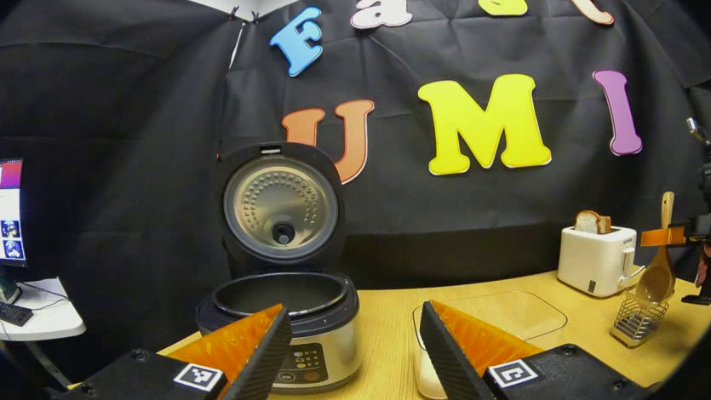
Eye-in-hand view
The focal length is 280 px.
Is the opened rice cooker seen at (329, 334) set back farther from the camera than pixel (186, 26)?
no
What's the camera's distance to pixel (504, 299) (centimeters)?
50.2 centimeters
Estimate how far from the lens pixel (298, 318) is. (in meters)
0.266 meters
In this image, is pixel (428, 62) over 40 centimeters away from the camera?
yes
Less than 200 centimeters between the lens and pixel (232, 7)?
yes
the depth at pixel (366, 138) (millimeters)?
755 millimeters
